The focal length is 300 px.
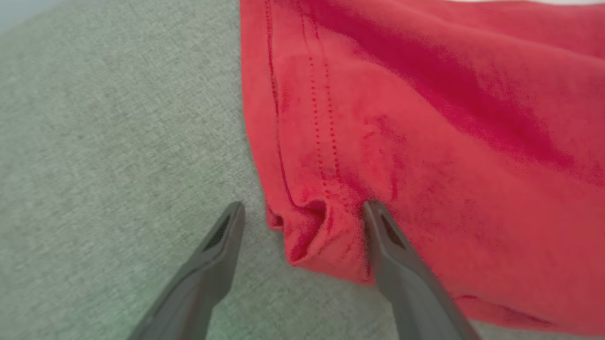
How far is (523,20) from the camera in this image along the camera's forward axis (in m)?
0.157

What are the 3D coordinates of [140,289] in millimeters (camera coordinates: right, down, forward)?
(-56, 41, 98)

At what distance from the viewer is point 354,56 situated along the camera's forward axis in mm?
141

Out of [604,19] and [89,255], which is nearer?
[89,255]

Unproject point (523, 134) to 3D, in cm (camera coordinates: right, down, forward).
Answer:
(9.6, -1.5, 12.9)

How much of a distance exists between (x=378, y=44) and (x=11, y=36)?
18.0 cm

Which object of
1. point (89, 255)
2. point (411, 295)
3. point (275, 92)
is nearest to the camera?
point (411, 295)

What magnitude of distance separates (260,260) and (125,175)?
0.063 metres

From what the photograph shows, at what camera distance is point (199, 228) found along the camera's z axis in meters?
0.107

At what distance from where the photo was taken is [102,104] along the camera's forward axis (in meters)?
0.128

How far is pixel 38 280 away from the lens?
0.318ft

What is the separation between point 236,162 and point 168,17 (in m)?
0.090

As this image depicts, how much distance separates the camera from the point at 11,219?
10.5 centimetres

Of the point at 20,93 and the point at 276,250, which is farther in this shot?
the point at 20,93

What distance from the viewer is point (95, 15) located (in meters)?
0.153

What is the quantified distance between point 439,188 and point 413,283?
0.160 ft

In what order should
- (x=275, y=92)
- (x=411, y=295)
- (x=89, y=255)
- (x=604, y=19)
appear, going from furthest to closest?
(x=604, y=19)
(x=275, y=92)
(x=89, y=255)
(x=411, y=295)

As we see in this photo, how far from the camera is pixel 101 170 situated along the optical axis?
0.115 m

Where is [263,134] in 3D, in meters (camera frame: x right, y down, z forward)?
(-0.015, -0.014, 0.119)

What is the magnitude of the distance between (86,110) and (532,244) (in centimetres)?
18.6

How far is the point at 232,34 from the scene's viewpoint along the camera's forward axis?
0.148m

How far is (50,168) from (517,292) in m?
0.183

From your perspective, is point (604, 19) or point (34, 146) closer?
point (34, 146)
